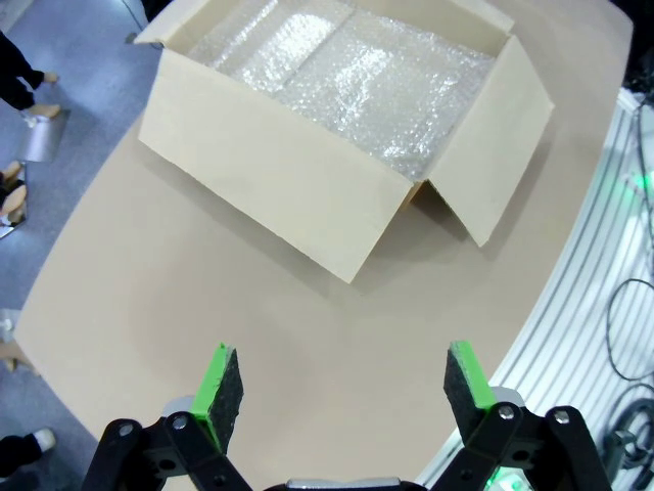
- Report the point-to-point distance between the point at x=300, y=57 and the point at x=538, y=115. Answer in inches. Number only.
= 12.8
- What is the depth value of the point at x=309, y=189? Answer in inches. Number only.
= 14.9
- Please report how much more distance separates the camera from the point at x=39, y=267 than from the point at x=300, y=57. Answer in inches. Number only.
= 37.0
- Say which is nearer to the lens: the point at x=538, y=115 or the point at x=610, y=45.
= point at x=538, y=115
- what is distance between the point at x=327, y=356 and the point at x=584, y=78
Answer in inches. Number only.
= 23.4
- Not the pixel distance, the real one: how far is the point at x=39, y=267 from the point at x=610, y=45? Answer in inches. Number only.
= 86.1
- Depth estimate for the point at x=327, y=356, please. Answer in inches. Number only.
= 16.5
